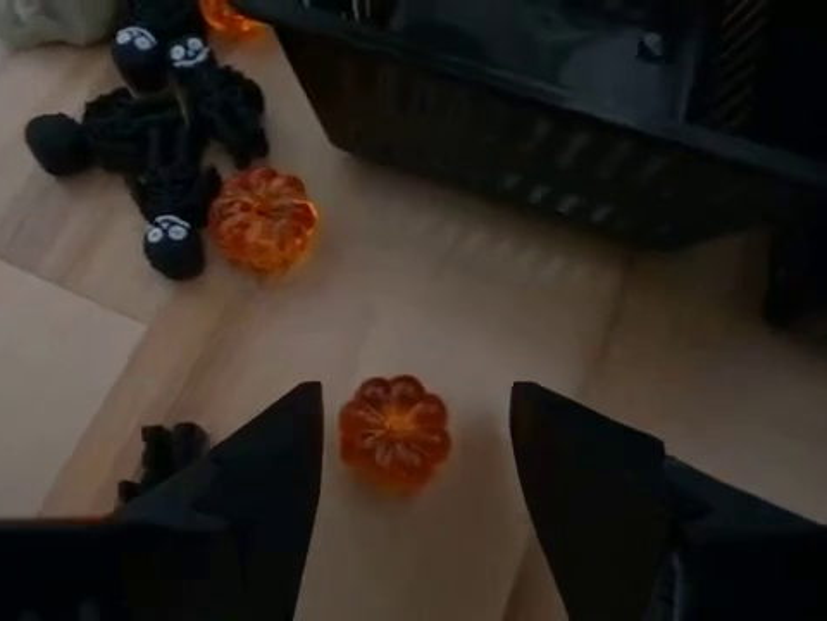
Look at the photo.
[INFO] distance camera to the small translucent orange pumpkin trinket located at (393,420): 4 inches
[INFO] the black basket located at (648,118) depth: 3 inches
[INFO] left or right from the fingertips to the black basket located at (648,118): right
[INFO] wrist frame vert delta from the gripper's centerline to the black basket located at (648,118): up by 2 inches
